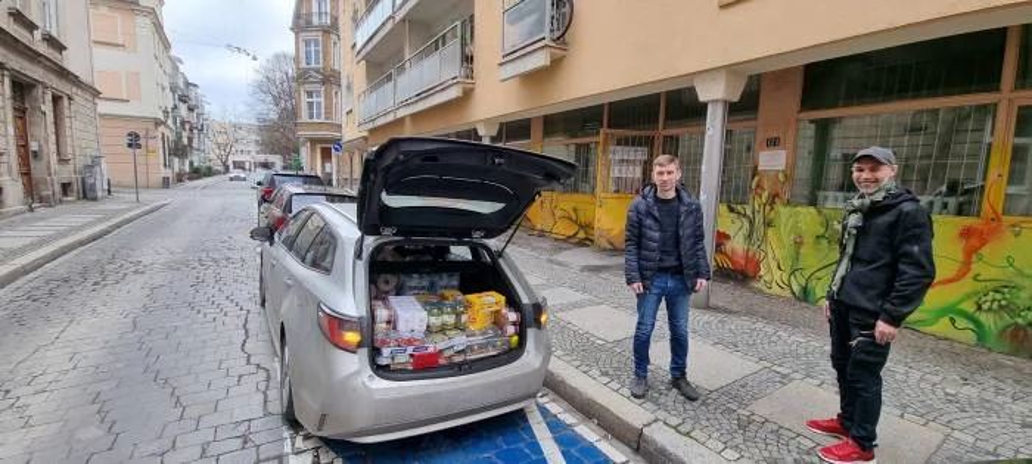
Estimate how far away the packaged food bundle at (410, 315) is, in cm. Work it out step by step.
Endpoints: (392, 315), (427, 315)
Actual span ≈ 21.2 cm
Span in the image = 427 - 392 = 35 px
Focal length ≈ 500 px
Distance = focal length * actual span / span in the image = 500 * 21.2 / 35 = 302.9 cm
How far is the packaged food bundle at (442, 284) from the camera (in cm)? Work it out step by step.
Endpoints: (430, 282), (459, 282)
Actual span ≈ 21.7 cm
Span in the image = 459 - 430 = 29 px
Distance = focal length * actual span / span in the image = 500 * 21.7 / 29 = 374.1 cm
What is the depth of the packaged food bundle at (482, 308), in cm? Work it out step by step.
Endpoints: (465, 305), (506, 305)
Actual span ≈ 27.2 cm
Span in the image = 506 - 465 = 41 px
Distance = focal length * actual span / span in the image = 500 * 27.2 / 41 = 331.7 cm
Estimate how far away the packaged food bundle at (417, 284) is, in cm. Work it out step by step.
Endpoints: (400, 284), (431, 284)
Actual span ≈ 22.5 cm
Span in the image = 431 - 400 = 31 px
Distance = focal length * actual span / span in the image = 500 * 22.5 / 31 = 362.9 cm
